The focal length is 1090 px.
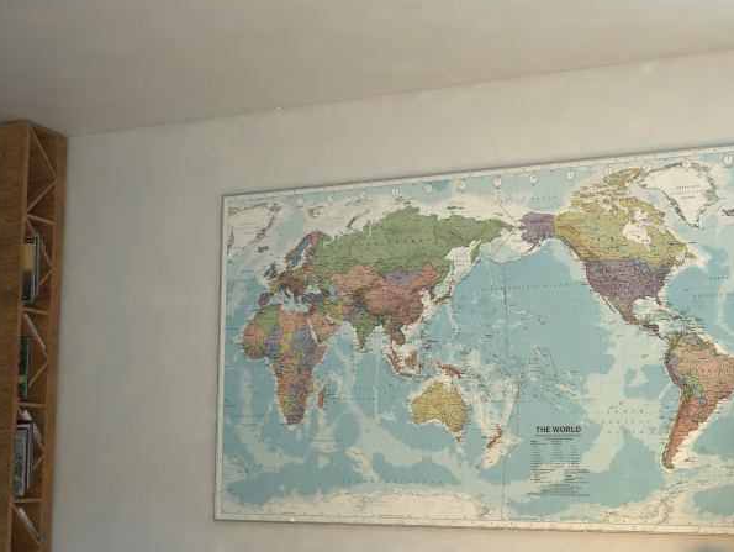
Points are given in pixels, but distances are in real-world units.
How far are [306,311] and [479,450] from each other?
4.54 ft

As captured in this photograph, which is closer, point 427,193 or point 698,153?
point 698,153

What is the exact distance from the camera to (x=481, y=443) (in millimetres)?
6116

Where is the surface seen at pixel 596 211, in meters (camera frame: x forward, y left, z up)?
(6.08, -1.27, 0.35)

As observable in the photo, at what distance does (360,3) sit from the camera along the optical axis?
543 cm

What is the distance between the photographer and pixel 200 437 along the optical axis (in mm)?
6868

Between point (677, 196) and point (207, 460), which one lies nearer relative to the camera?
point (677, 196)

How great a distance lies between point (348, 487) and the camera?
6.39m

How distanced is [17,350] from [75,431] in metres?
0.68

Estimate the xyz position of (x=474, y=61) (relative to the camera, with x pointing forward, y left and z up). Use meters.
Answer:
(6.16, -0.60, 1.19)

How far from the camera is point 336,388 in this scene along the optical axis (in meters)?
6.53

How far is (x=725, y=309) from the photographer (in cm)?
571

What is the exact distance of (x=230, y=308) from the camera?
6916 millimetres

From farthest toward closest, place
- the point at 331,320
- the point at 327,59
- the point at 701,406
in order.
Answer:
the point at 331,320
the point at 327,59
the point at 701,406

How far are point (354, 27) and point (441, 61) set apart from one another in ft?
2.15

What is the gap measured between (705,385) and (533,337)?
0.96m

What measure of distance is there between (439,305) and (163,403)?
1.97 m

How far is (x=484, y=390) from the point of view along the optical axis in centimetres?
616

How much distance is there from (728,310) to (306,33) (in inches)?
104

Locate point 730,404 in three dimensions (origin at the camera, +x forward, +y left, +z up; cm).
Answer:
(562, -189, -67)

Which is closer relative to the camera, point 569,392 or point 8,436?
point 569,392

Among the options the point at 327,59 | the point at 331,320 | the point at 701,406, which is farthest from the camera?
the point at 331,320

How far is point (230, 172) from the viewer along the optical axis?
710 centimetres
